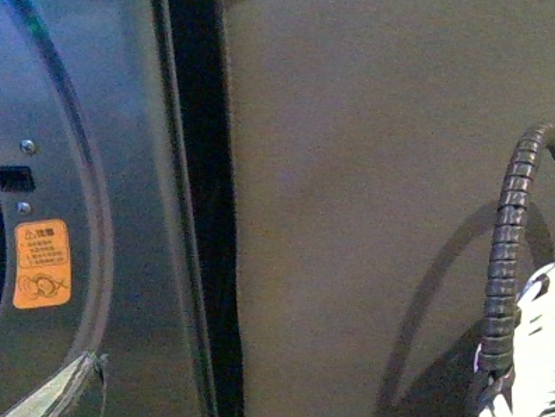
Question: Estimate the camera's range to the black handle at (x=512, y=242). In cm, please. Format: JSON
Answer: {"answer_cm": 20}

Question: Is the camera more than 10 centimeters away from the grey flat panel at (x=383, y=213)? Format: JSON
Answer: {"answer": true}

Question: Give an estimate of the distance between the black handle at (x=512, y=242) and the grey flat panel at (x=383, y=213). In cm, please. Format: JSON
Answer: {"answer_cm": 13}

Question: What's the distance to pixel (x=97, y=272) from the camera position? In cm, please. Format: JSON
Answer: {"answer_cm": 33}

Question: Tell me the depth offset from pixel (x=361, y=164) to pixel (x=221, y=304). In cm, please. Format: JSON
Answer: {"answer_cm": 5}

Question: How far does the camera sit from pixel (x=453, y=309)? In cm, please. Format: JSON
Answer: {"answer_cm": 36}

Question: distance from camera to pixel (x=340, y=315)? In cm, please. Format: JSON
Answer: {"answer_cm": 37}

